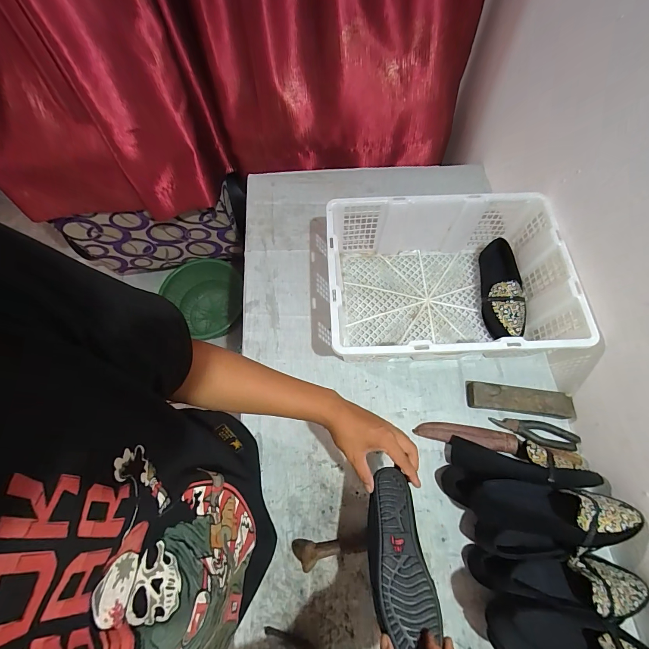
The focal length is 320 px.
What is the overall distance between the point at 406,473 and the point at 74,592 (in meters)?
0.409

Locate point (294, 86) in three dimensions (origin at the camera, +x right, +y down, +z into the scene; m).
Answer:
(-0.083, -0.659, 0.898)

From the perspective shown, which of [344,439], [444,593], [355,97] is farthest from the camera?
[355,97]

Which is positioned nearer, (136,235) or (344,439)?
(344,439)

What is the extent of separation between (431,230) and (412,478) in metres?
0.541

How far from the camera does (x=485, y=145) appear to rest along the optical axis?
3.396 feet

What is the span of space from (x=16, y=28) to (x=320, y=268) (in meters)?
0.843

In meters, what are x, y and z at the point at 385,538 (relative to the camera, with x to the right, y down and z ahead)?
(0.085, 0.301, 0.456)

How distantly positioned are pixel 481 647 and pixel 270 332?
26.79 inches

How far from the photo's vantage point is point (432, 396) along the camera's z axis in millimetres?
697

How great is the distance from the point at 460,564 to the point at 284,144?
1.152 meters

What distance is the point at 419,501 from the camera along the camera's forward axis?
2.046 ft

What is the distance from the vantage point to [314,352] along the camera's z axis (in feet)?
2.419

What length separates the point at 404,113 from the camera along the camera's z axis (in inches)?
35.00

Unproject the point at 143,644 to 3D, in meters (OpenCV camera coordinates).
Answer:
(-0.120, 0.212, 0.215)

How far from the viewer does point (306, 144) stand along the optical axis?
0.996 meters

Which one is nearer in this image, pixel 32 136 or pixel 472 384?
pixel 472 384

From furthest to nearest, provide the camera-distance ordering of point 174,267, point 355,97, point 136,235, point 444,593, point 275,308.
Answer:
point 174,267 > point 136,235 > point 355,97 > point 275,308 > point 444,593

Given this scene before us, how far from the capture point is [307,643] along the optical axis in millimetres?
530

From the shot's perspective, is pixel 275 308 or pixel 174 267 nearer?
pixel 275 308

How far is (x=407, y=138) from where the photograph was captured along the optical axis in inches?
37.84

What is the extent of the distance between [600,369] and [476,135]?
0.801 m

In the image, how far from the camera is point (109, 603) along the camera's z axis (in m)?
0.213
